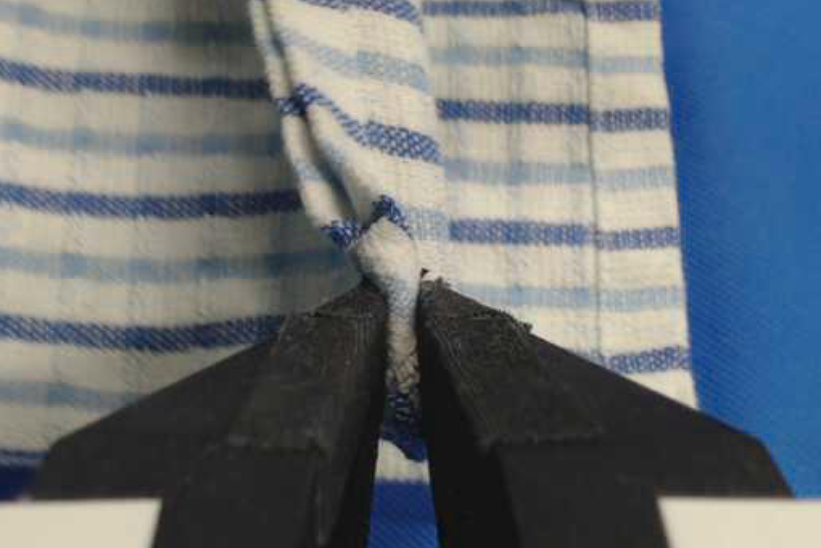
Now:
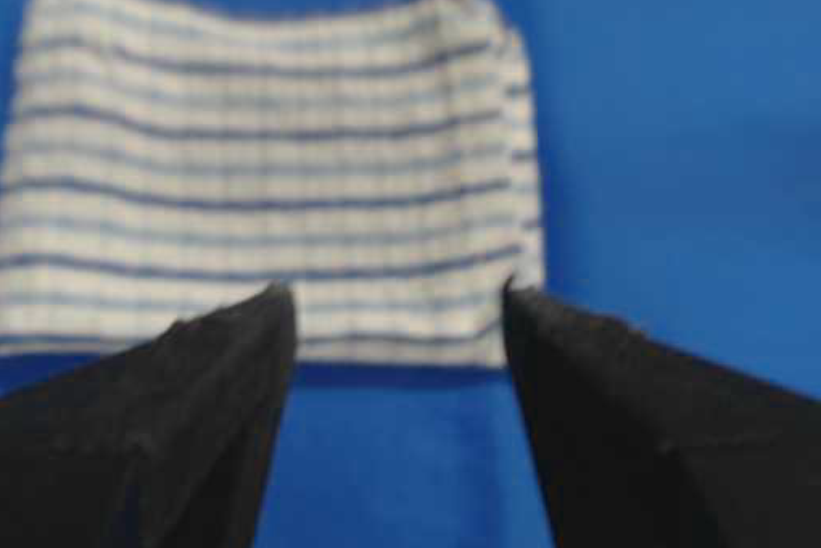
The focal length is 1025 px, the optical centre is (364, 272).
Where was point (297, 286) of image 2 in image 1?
hidden
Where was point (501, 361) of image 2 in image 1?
hidden
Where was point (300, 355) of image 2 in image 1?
hidden
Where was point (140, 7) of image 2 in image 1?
out of view
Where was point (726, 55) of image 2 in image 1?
out of view
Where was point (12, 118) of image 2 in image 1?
out of view
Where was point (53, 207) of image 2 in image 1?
out of view
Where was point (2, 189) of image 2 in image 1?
out of view
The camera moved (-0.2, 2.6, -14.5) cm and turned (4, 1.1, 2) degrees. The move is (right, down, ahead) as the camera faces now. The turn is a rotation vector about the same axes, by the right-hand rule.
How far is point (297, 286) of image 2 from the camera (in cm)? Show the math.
In image 1: hidden, so can't triangulate
Depth ≈ 33.8 cm
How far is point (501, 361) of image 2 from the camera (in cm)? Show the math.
In image 1: hidden, so can't triangulate
Depth ≈ 33.0 cm
